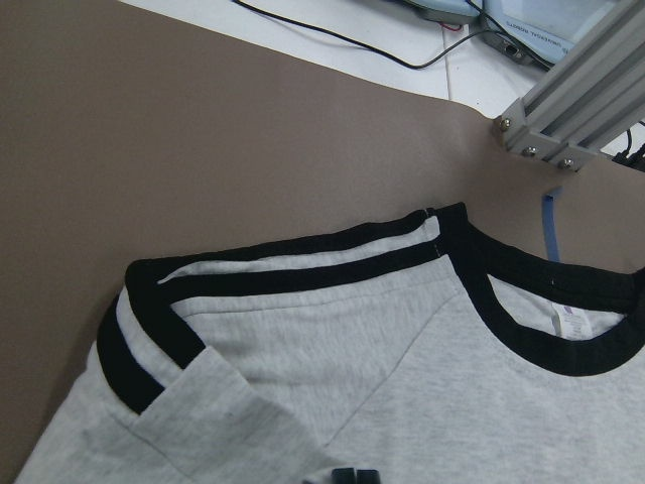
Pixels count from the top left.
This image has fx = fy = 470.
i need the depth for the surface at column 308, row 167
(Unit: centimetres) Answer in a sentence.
The range from the camera to the surface at column 308, row 167 is 27.6 centimetres.

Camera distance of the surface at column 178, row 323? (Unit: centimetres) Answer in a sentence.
The range from the camera to the surface at column 178, row 323 is 19.9 centimetres.

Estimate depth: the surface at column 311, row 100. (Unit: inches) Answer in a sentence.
The surface at column 311, row 100 appears at a camera distance of 11.8 inches.

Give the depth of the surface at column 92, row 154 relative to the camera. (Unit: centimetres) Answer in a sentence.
In camera coordinates, the surface at column 92, row 154 has a depth of 23.4 centimetres.

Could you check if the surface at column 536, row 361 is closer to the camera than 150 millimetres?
No.

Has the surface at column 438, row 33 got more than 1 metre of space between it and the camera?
No.

